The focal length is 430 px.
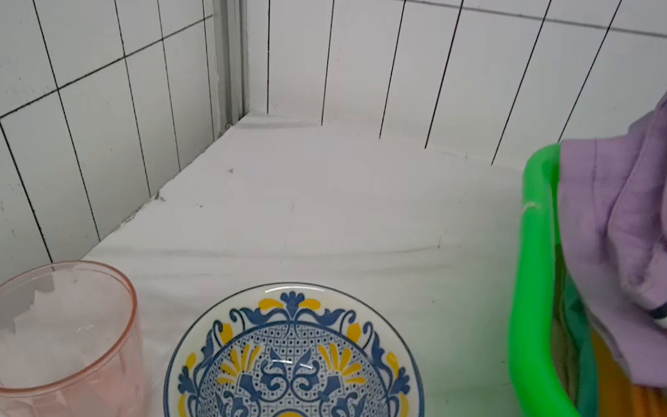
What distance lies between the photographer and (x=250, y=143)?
0.52 m

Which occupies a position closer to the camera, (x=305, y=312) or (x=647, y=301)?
(x=647, y=301)

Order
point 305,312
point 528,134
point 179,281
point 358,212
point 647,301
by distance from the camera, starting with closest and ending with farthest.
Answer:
point 647,301, point 305,312, point 179,281, point 358,212, point 528,134

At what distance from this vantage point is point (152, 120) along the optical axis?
18.25 inches

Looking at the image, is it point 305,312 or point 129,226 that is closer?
point 305,312

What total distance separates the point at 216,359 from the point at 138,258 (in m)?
0.15

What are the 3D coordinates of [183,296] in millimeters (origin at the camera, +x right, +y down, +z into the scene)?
(-113, 62, 306)

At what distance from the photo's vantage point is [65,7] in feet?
1.13

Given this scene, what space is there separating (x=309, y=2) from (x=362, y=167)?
0.570 feet

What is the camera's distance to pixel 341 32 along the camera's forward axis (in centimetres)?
49.0

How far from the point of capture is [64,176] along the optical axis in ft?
1.19

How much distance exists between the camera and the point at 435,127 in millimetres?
514

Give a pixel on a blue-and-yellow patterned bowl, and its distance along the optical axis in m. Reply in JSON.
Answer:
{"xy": [293, 402], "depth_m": 0.228}

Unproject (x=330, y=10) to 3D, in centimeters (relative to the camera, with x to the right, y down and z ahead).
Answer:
(-0.8, -19.4, 48.3)

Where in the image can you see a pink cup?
(55, 361)

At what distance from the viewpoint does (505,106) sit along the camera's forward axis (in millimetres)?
491

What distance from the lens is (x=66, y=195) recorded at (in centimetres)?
36.7

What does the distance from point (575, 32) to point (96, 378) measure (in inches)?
18.78

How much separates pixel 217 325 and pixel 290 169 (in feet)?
0.88
